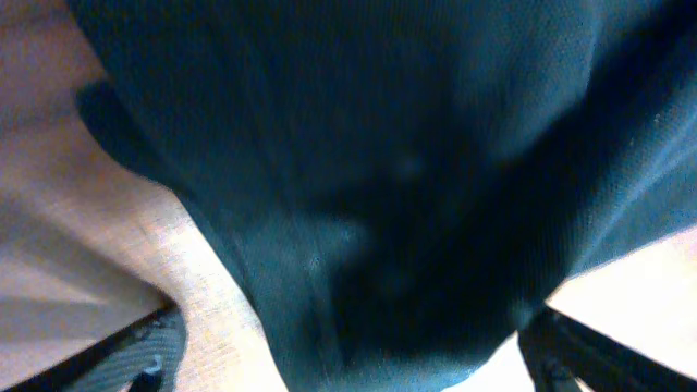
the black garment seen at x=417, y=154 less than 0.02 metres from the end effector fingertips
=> no
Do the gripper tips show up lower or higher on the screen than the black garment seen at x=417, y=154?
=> lower
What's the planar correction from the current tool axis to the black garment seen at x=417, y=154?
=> 0.018 metres right, 0.042 metres up
